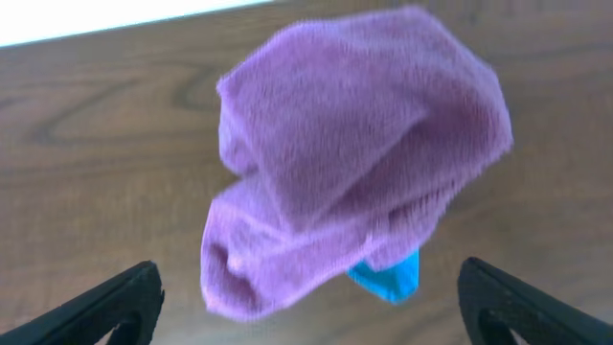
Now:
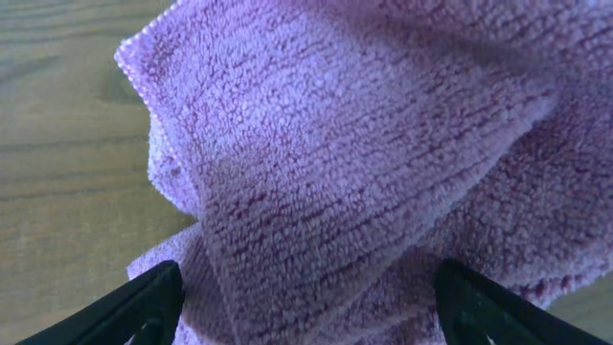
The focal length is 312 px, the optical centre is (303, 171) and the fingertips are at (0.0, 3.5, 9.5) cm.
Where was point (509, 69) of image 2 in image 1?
[405, 93]
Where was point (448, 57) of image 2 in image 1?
[379, 88]
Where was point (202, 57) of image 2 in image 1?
[258, 87]
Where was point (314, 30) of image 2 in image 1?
[316, 76]
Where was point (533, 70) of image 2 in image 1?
[415, 94]
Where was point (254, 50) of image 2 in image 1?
[283, 85]
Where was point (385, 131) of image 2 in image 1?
[349, 123]
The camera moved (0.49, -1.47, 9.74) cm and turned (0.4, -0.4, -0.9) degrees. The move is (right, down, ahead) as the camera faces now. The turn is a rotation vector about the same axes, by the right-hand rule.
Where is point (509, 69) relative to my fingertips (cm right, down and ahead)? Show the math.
Match in image 1: (405, 93)
Lens distortion: small
With the camera's turn undone = (405, 93) rotated by (-0.4, 0.4, 0.9) degrees = (408, 97)
Parallax in x = 408 - 509 = -101 px
Pixels from centre = 408 - 303 = 105 px
Depth = (focal length × move right - pixels from centre × move ahead) / parallax = (312 × 0.49 - 105 × 9.74) / (-101) = (152.88 - 1022.7) / (-101) = -869.82 / (-101) = 8.6 cm
Right of the camera = (x - centre x) × depth / focal length = (509 - 303) × 8.6 / 312 = 5.7 cm
Down from the camera = (y - centre y) × depth / focal length = (69 - 171) × 8.6 / 312 = -2.8 cm
From the fingertips = (right, down, depth) - fingertips = (5.7, -2.8, 8.6) - (0.0, 3.5, 9.5) = (5.7, -6.3, -0.9) cm
Would closing now pinch that exact spot? no
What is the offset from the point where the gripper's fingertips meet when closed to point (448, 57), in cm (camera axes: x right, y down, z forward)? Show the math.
Match in image 1: (379, 88)
Lens distortion: small
With the camera's turn undone = (379, 88) rotated by (-0.4, 0.4, 0.9) degrees = (382, 91)
Parallax in x = 382 - 448 = -66 px
Pixels from centre = 382 - 303 = 79 px
Depth = (focal length × move right - pixels from centre × move ahead) / parallax = (312 × 0.49 - 79 × 9.74) / (-66) = (152.88 - 769.46) / (-66) = -616.58 / (-66) = 9.3 cm
Right of the camera = (x - centre x) × depth / focal length = (448 - 303) × 9.3 / 312 = 4.3 cm
Down from the camera = (y - centre y) × depth / focal length = (57 - 171) × 9.3 / 312 = -3.4 cm
From the fingertips = (right, down, depth) - fingertips = (4.3, -3.4, 9.3) - (0.0, 3.5, 9.5) = (4.3, -6.9, -0.2) cm
Would closing now pinch that exact spot? no
